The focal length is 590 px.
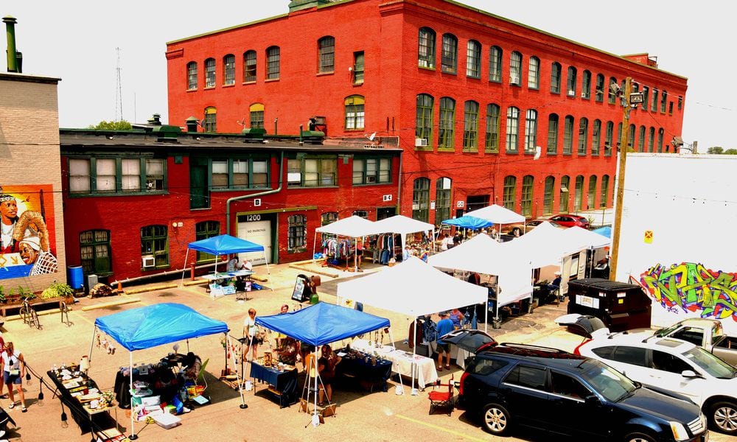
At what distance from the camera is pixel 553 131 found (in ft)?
163

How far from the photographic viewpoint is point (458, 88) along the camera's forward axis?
4003 centimetres

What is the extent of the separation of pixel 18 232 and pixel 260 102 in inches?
1047

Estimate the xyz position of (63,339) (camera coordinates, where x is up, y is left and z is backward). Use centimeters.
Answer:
(-354, 907, -1744)

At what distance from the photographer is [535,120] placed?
47.5 m

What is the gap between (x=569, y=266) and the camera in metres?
25.2

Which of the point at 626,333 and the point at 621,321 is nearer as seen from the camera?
the point at 626,333

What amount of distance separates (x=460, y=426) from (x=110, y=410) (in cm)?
747

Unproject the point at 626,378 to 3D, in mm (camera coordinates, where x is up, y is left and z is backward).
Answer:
(-3135, -5132, -11672)

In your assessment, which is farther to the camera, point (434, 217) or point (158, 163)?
point (434, 217)

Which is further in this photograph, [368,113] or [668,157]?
[368,113]

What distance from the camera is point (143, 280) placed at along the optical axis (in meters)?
25.2

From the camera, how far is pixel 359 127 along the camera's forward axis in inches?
1519

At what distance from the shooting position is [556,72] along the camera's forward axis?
48.9 metres

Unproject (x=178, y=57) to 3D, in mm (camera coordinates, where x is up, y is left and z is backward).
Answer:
(14643, 16946, -52312)

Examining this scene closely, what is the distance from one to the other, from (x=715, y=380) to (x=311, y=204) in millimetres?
22437

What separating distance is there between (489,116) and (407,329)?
27.4 m

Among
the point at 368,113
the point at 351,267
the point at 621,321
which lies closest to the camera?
the point at 621,321

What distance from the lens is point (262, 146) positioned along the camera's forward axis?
29547 millimetres

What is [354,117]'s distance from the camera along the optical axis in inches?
1529

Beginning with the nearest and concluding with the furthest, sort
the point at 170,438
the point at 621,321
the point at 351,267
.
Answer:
the point at 170,438 < the point at 621,321 < the point at 351,267

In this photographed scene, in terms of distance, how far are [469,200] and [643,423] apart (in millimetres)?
32922

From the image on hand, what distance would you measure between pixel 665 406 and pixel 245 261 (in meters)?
18.7
